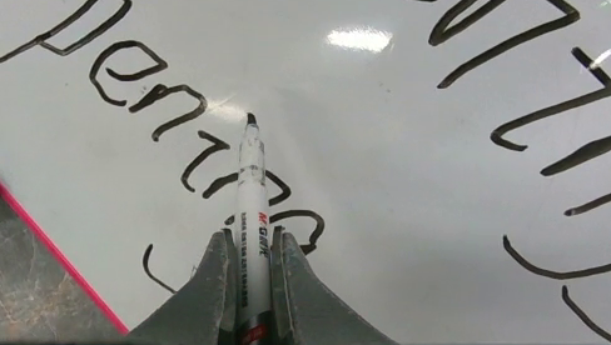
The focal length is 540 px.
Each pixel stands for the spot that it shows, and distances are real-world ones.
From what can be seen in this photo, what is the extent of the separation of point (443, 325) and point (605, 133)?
96 mm

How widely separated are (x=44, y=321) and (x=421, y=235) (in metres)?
0.221

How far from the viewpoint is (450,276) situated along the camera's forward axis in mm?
214

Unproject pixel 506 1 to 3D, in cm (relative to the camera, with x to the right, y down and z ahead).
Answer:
(6.1, -5.3, 17.2)

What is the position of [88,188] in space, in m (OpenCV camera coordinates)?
(-0.104, 0.007, 0.251)

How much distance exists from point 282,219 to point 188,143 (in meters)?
0.051

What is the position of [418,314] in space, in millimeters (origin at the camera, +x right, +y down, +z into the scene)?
(46, 58, 225)

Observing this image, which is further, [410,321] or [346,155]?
[410,321]

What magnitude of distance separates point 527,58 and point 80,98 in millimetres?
178

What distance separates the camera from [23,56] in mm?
232

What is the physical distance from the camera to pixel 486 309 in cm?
21.5

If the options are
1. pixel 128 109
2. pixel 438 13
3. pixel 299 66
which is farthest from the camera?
pixel 128 109

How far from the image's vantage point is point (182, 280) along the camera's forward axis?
10.07 inches

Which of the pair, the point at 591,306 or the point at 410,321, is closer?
the point at 591,306

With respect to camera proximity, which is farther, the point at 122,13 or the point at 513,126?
the point at 122,13

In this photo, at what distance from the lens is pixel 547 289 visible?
0.205 metres

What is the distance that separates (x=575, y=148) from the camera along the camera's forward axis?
183mm

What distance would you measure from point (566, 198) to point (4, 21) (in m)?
0.235

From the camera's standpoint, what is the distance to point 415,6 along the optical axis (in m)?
0.180

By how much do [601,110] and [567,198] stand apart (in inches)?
1.24

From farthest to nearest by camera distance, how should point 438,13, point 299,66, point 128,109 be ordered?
point 128,109 → point 299,66 → point 438,13

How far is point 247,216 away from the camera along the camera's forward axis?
14.8 centimetres

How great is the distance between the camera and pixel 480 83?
0.183 meters
